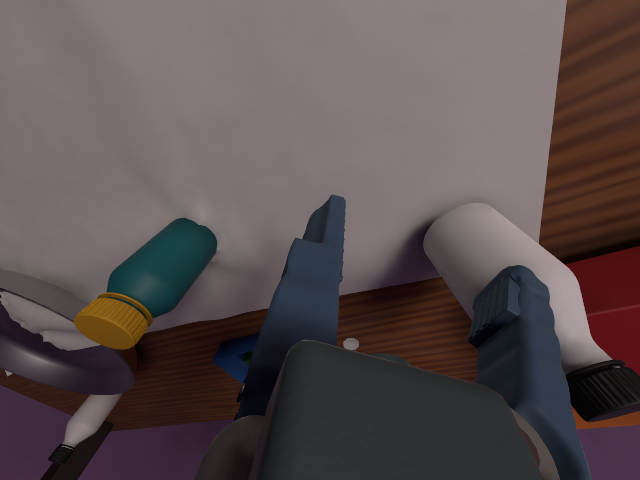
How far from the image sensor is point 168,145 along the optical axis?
0.208 m

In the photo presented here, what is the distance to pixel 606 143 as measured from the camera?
175 mm

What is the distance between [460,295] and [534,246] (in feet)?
0.180

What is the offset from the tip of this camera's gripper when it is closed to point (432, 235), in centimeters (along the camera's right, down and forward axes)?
(8.3, 0.8, 5.3)

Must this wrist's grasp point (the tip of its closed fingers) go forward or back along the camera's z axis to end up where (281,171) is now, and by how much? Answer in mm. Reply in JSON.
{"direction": "forward", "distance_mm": 64}

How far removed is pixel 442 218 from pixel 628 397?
0.433 ft

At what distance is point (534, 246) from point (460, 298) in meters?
0.057

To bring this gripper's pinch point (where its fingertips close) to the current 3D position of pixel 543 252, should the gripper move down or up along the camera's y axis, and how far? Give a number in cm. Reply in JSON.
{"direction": "down", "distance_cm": 2.0}

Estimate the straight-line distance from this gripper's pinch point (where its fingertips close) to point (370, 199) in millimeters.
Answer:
82

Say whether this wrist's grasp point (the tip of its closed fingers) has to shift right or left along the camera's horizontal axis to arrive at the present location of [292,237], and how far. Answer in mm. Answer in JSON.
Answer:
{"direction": "left", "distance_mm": 41}

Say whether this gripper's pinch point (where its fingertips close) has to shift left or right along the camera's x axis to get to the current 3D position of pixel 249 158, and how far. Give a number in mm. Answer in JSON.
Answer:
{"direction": "left", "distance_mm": 74}

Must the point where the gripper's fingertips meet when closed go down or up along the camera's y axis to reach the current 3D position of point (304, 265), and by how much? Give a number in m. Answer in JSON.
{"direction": "down", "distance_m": 0.021}

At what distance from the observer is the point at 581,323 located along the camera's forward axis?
0.430ft

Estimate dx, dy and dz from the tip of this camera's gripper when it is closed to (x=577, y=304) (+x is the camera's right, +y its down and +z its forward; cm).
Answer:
(13.3, 4.8, -1.5)

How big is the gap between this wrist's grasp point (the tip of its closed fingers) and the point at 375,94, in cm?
10.0

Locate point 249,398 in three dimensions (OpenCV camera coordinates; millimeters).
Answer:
(-16, 36, 54)

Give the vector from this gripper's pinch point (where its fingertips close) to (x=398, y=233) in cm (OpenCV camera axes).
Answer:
(6.5, 0.6, 8.7)

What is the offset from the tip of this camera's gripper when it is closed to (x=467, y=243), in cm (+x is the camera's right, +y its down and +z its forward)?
(9.5, 1.5, 2.3)

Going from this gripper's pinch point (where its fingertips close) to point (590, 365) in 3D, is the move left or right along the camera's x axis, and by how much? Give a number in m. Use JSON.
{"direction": "right", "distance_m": 0.121}

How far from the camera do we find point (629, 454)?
1258 mm
